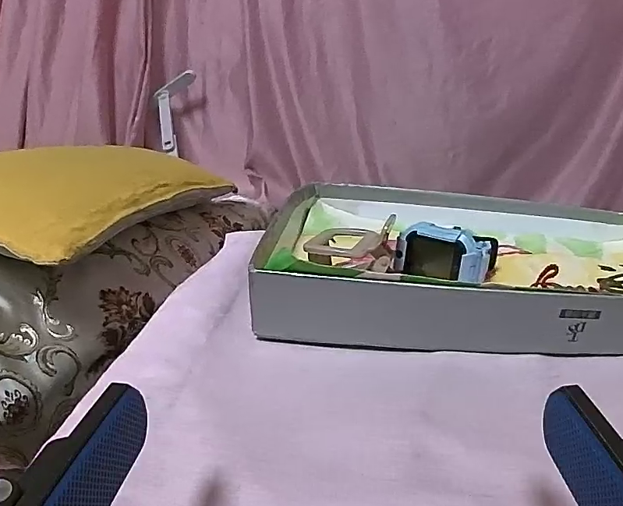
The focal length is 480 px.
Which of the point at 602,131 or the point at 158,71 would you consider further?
the point at 158,71

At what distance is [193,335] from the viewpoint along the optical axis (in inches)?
9.28

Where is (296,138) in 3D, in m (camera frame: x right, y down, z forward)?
(-0.047, -0.342, 1.408)

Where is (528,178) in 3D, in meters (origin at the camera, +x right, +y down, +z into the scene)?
(0.647, -0.226, 1.324)

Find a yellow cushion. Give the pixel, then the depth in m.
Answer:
(42, 198), 0.497 m

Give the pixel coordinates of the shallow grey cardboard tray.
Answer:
(518, 327)

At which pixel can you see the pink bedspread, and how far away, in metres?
(354,490), 0.143 metres

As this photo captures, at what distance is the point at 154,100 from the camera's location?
4.614 ft

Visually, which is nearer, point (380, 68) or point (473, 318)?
point (473, 318)

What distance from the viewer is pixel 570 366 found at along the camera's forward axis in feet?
0.699

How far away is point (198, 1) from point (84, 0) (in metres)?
0.418

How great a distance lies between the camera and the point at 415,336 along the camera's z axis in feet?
0.745

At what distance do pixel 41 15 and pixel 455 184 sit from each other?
1.545 meters

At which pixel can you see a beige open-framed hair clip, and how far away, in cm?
[342, 245], 29.1 cm

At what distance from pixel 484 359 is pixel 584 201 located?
52.14 inches

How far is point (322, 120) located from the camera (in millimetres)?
1393

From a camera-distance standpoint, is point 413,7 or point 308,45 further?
point 308,45

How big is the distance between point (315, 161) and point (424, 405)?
1.286 m

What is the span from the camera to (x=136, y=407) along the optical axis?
10.5cm

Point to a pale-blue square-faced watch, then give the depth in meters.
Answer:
(444, 254), 0.276 meters

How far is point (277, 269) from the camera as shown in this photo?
0.754ft

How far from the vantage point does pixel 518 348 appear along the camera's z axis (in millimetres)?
223
